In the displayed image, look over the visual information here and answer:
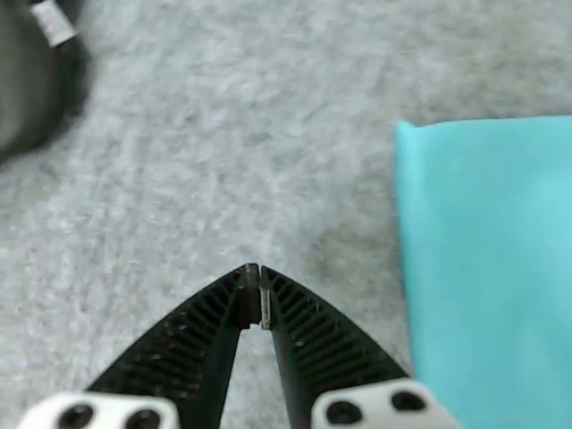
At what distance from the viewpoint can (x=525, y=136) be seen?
155mm

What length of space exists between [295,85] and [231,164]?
4.0cm

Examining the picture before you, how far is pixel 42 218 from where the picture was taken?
0.159 m

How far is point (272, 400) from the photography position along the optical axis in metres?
0.157

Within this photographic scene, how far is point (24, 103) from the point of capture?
5.44 inches

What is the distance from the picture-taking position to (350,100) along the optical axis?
6.27 inches

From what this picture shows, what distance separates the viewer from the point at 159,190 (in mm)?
159

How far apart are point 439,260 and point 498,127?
55mm

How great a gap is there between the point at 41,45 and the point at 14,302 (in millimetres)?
97

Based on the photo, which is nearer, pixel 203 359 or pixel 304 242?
pixel 203 359

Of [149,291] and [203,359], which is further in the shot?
[149,291]

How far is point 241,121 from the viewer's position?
6.27 inches

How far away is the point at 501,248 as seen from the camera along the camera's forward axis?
0.154 metres

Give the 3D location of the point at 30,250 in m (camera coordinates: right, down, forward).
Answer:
(-0.095, 0.016, 0.159)

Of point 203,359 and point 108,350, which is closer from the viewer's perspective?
point 203,359

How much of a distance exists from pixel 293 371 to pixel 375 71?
0.396 feet

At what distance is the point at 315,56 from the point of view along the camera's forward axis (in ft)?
0.524

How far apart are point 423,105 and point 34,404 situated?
0.191 metres

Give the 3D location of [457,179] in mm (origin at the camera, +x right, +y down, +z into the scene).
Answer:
(69, -12, 155)

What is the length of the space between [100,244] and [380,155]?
0.114m

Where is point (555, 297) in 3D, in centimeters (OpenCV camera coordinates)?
(10.6, 3.3, 15.4)
